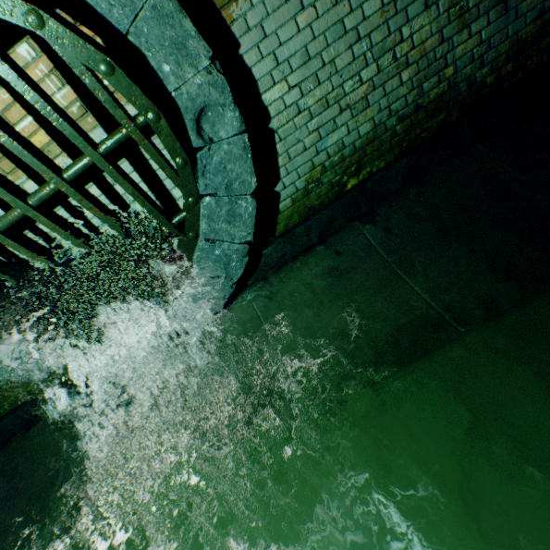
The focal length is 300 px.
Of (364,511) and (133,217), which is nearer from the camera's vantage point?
(364,511)

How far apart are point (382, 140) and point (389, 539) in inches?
113

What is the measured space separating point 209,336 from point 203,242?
100 centimetres

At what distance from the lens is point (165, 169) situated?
2.09m

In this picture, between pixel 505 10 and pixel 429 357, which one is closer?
pixel 429 357

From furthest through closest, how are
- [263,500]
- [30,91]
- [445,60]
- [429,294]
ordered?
[445,60], [429,294], [263,500], [30,91]

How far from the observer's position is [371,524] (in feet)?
5.41

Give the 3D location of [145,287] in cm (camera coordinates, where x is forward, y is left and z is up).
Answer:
(273, 121, -11)

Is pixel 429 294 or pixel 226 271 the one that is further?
pixel 226 271

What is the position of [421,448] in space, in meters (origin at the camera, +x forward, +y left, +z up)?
(1.78, -0.87, -1.03)

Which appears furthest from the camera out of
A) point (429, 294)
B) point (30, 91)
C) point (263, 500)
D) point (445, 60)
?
point (445, 60)

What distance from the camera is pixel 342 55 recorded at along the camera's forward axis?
7.50ft

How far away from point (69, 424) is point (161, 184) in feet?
8.97

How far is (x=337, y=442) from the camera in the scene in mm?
2030

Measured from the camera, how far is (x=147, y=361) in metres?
2.99

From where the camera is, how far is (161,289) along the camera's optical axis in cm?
275

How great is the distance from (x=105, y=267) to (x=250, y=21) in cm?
216

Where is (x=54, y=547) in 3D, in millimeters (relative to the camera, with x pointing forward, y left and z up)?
(2410, 1850, -2280)

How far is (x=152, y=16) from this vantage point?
1688 millimetres

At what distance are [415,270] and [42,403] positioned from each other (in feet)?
13.3

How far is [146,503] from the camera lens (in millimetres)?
2280

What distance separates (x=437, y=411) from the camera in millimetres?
1871

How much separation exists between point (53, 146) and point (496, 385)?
11.0 feet
